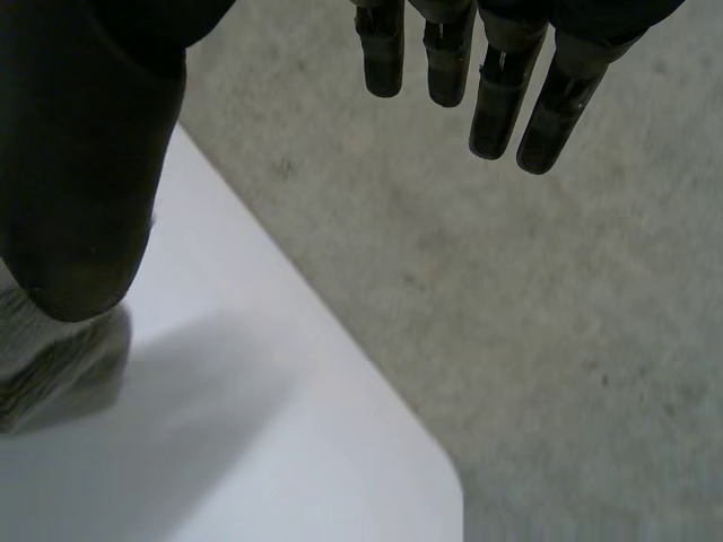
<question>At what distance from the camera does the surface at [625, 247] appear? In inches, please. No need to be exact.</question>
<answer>roughly 19 in</answer>
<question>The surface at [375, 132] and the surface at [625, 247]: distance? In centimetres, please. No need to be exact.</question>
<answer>roughly 30 cm</answer>
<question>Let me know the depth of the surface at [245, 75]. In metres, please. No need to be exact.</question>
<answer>roughly 0.54 m</answer>
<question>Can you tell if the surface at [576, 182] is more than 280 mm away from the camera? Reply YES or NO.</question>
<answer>YES</answer>
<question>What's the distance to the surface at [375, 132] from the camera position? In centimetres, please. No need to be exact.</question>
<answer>roughly 52 cm</answer>
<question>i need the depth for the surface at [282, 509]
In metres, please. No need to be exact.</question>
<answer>roughly 0.32 m</answer>
